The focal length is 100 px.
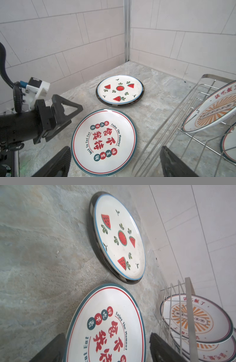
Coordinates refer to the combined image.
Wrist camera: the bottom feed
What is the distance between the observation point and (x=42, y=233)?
143mm

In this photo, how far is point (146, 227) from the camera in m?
0.555

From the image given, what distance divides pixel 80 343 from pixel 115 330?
0.080 metres

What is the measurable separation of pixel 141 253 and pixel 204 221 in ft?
1.064

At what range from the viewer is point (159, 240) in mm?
563

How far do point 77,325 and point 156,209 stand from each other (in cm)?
55.4

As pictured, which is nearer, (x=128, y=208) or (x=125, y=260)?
(x=125, y=260)

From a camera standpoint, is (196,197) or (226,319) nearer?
(226,319)

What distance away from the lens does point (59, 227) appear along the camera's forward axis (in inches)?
6.53

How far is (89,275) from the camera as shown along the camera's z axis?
188 millimetres

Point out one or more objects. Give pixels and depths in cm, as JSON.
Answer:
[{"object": "watermelon plate", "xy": [120, 238], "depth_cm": 27.4}]

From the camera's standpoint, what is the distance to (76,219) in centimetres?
19.9

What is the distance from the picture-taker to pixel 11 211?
0.120 meters

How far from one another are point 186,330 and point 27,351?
39.0 centimetres

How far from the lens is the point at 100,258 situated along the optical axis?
224 millimetres

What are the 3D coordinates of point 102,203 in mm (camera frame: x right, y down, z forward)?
(-37, -147, 239)

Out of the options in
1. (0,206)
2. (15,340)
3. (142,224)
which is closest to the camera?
(15,340)

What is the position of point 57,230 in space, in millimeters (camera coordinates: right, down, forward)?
(-100, -66, 162)
